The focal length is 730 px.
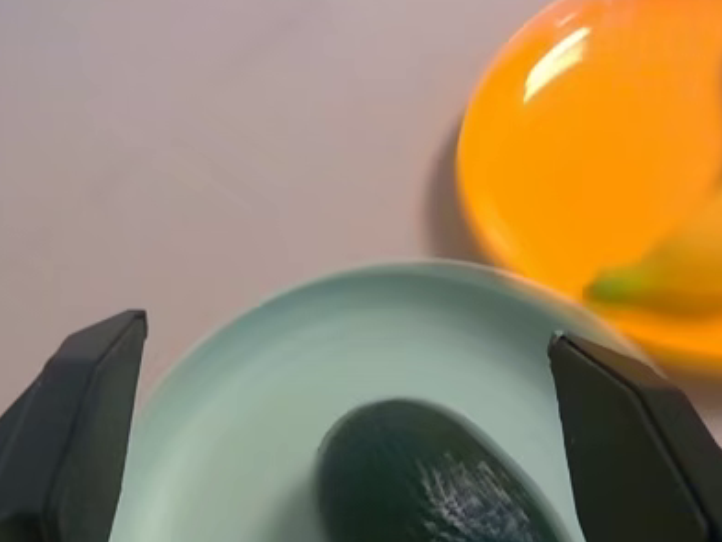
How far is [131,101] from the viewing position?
1.366ft

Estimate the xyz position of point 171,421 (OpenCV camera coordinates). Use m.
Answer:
(-0.074, 0.059, 0.276)

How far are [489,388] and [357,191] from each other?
113 mm

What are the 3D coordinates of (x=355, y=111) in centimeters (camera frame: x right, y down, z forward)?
(-0.4, -7.7, 35.6)

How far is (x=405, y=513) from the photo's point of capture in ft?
0.664

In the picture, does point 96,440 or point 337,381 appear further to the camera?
point 337,381

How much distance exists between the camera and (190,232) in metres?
0.345

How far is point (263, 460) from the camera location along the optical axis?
268 mm

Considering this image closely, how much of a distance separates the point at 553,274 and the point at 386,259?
0.065m

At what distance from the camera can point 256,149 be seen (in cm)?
36.1

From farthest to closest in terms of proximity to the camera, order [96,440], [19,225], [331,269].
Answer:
[19,225] > [331,269] > [96,440]

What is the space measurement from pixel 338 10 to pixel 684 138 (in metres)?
0.193

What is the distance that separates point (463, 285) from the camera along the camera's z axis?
0.273m

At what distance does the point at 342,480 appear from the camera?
21.5cm

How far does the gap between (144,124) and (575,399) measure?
340mm

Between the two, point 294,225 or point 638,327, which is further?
point 294,225

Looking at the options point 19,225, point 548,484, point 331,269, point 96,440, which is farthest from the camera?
point 19,225

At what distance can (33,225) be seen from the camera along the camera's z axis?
0.388 metres

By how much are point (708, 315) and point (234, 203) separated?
0.205 metres

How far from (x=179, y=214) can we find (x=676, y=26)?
23.5 centimetres

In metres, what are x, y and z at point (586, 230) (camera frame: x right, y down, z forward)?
(0.083, -0.015, 0.280)

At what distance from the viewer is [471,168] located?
0.299 m

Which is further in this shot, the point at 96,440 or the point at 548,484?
the point at 548,484
